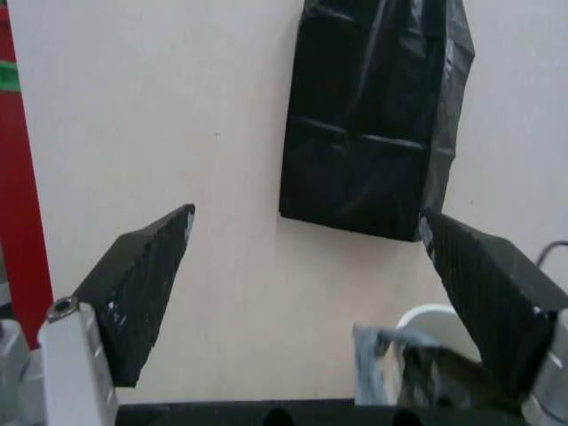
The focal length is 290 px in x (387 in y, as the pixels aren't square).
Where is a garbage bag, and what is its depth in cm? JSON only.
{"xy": [382, 66], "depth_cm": 43.8}
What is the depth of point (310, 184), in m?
0.484
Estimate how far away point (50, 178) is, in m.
0.462
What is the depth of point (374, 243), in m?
0.571
